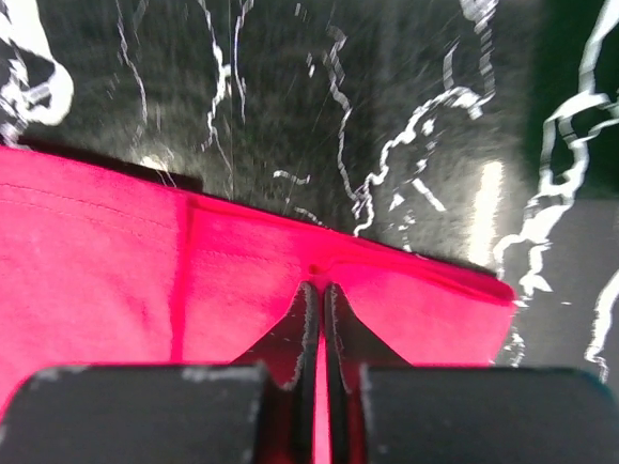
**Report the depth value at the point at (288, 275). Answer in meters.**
0.163 meters.

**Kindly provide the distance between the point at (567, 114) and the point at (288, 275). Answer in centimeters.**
12.0 centimeters.

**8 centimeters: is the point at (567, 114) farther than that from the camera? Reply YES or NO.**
YES.

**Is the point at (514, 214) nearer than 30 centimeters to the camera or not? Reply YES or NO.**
YES.

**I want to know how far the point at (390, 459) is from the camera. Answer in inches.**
1.1 inches.

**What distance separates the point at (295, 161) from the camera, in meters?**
0.153 meters.

